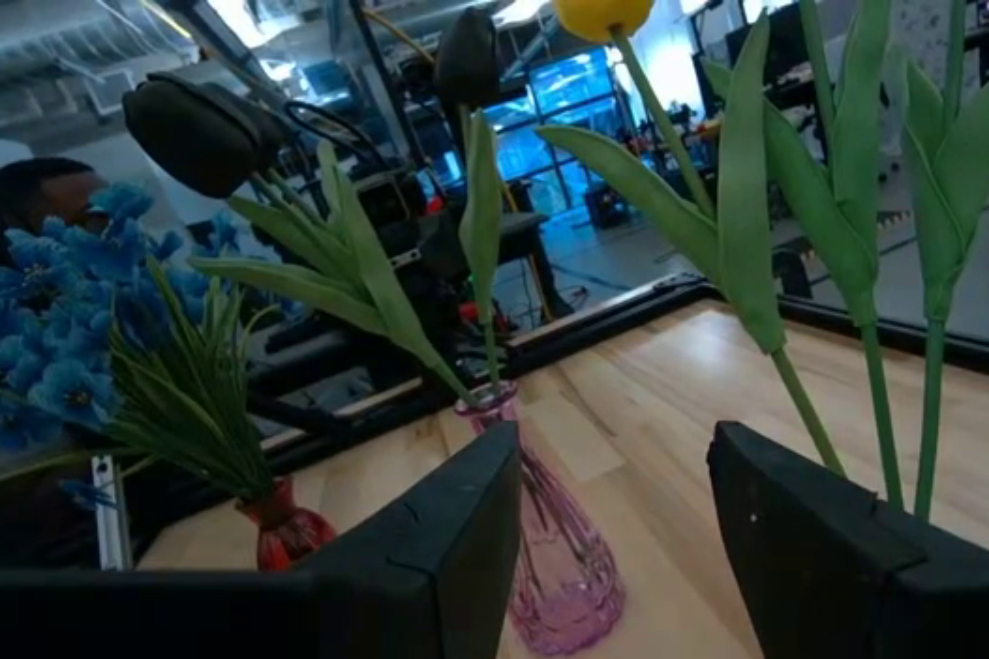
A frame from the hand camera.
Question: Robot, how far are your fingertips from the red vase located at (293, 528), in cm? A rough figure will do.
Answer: 36 centimetres

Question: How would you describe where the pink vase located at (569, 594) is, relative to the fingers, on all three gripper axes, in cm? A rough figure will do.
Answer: Left 1 centimetre, then down 18 centimetres, then forward 16 centimetres

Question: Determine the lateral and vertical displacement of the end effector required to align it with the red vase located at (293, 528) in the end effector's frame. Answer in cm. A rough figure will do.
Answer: Left 19 centimetres, then down 20 centimetres

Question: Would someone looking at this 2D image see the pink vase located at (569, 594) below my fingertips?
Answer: Yes

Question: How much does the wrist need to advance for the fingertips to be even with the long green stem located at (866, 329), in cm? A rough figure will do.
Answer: 8 centimetres

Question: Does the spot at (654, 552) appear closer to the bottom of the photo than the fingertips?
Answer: Yes

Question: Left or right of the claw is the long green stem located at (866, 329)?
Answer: Right

